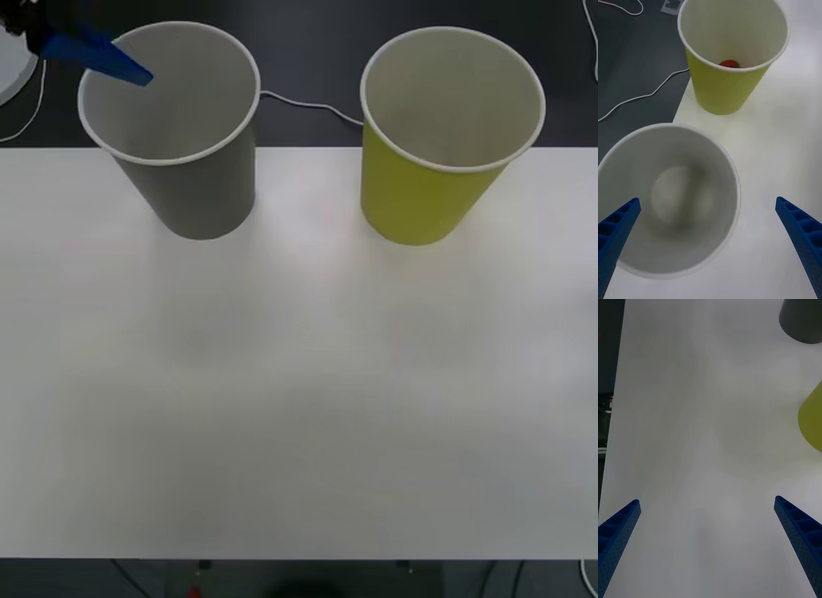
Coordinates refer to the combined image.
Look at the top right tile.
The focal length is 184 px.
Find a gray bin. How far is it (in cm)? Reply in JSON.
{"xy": [733, 187], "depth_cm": 27.6}
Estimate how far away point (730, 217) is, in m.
0.267
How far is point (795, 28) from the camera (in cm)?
65.2
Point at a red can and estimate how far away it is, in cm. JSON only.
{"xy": [728, 63], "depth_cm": 50.7}
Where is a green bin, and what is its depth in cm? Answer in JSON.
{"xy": [722, 91], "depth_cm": 38.6}
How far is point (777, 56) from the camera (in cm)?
32.0
